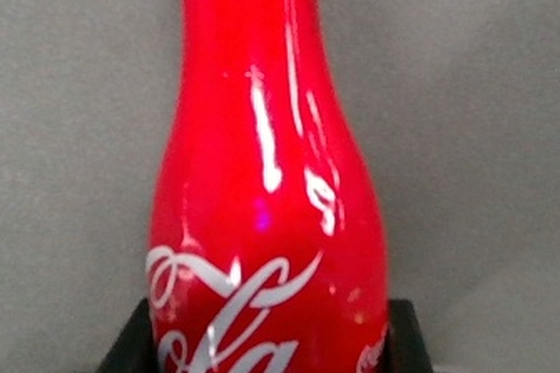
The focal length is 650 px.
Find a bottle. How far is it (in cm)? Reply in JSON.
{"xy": [264, 263], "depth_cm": 11.6}
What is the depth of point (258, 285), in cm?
11.7
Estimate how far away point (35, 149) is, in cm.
15.6
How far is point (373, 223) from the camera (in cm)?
13.1
